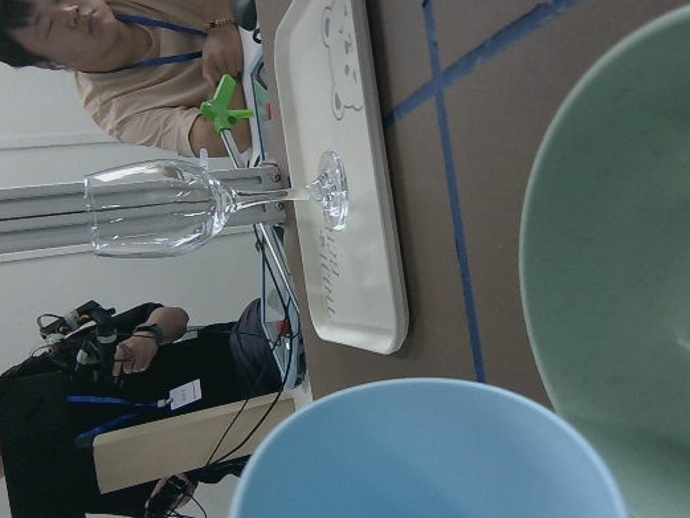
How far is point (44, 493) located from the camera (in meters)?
1.168

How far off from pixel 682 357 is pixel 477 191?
15.4 centimetres

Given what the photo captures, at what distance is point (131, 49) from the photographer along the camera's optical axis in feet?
4.593

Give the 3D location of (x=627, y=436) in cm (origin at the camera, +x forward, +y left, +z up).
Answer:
(18.2, -8.5, -5.4)

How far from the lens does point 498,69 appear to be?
289 millimetres

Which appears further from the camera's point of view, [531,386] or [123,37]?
[123,37]

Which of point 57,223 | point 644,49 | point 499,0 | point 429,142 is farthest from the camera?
point 57,223

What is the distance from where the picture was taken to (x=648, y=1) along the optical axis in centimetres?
20.3

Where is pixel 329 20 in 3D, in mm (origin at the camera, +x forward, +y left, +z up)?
(496, 13, 193)

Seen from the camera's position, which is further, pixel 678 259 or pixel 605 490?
pixel 678 259

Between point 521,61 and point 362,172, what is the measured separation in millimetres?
210

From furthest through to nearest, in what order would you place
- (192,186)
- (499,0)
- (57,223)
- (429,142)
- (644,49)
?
(57,223)
(192,186)
(429,142)
(499,0)
(644,49)

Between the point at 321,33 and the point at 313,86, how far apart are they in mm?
52

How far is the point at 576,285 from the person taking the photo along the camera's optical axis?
0.194m

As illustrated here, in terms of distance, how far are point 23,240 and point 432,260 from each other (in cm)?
43.9

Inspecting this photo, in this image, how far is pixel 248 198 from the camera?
0.507 metres

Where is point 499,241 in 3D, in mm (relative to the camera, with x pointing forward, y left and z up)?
(310, -79, 9)

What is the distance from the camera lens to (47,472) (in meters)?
1.171

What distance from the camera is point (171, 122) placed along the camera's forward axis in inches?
54.55

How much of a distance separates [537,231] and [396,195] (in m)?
0.232

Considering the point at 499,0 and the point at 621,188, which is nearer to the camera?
the point at 621,188

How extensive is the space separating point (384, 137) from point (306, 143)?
18.7 cm

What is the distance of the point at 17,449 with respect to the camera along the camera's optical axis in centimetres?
115.7
